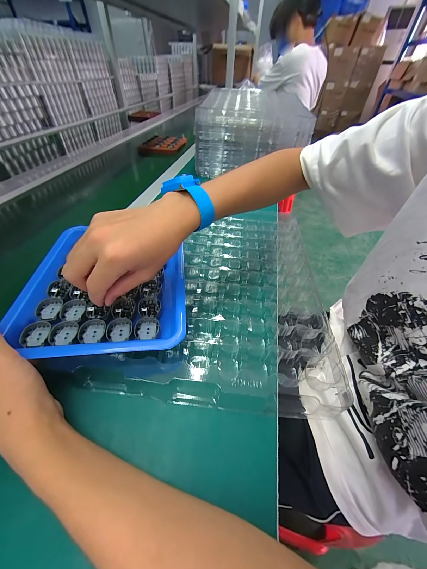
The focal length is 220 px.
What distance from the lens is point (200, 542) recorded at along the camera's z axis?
0.122 metres

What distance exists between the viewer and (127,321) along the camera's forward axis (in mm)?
233

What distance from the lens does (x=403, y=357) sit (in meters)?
0.266

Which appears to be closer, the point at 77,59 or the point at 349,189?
the point at 349,189

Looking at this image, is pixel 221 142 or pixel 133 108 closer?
pixel 221 142

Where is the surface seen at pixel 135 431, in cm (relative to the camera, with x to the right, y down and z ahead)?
(-7.1, 13.3, 19.7)

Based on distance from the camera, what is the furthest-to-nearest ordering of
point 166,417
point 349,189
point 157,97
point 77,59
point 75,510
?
point 157,97 → point 77,59 → point 349,189 → point 166,417 → point 75,510

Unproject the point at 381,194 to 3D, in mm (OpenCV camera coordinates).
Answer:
(202, -108, 261)

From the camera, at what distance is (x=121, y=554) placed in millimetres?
116

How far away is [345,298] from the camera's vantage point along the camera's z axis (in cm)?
34.7

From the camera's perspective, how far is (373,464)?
268 mm

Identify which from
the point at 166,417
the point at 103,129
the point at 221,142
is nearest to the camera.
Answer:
the point at 166,417

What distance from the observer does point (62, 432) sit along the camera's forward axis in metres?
0.163

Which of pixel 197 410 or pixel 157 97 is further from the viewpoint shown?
pixel 157 97

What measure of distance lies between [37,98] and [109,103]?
58.3cm

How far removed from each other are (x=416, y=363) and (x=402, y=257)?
125 mm

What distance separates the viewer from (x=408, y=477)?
0.193 meters

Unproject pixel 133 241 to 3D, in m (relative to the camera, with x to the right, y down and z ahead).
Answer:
(-0.069, -0.038, 0.187)

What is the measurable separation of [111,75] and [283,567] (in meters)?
1.905

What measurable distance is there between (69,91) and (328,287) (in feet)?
5.609

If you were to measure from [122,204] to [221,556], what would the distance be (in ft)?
5.623

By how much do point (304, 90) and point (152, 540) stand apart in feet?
6.990

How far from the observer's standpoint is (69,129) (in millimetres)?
1068
